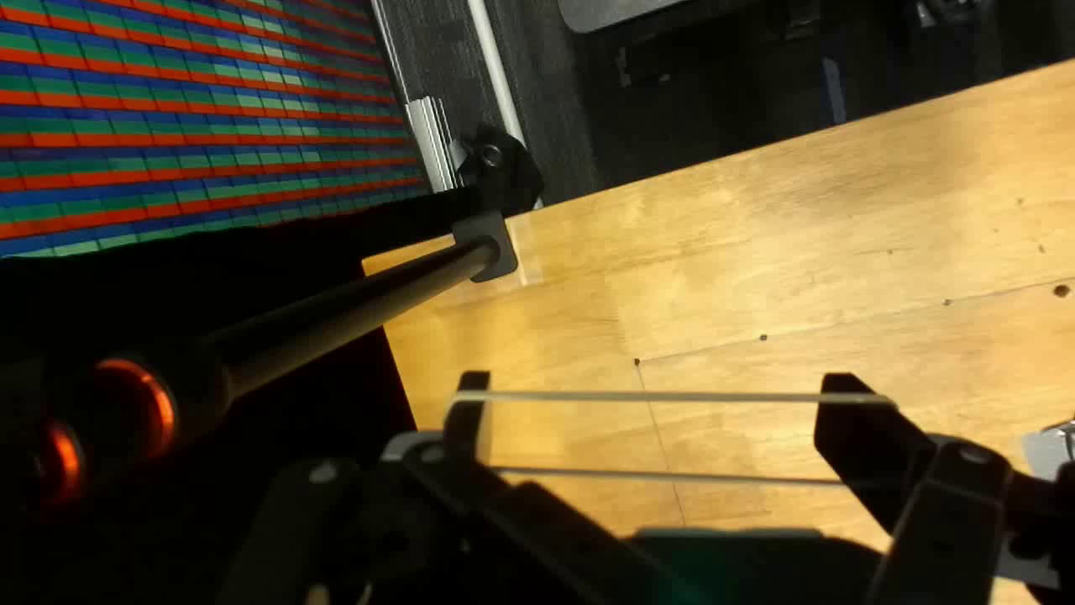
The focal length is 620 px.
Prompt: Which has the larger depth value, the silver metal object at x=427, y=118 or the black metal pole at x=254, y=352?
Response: silver metal object

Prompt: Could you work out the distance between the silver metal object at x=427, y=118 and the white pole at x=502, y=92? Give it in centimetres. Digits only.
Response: 16.5

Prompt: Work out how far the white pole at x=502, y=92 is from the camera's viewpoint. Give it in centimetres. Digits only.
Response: 124.8

